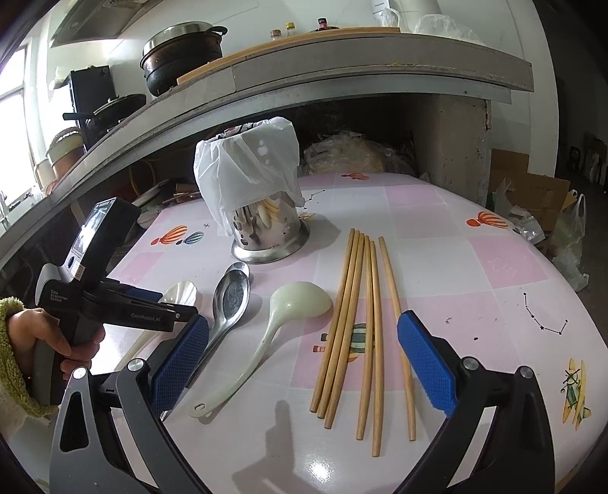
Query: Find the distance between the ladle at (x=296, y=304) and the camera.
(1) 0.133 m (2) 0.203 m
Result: (2) 0.203 m
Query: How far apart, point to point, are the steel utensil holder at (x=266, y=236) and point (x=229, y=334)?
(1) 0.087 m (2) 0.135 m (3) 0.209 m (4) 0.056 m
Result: (2) 0.135 m
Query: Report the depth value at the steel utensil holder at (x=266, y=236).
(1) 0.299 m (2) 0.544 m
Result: (1) 0.299 m
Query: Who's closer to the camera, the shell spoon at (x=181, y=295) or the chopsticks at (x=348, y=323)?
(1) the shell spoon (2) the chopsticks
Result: (2) the chopsticks
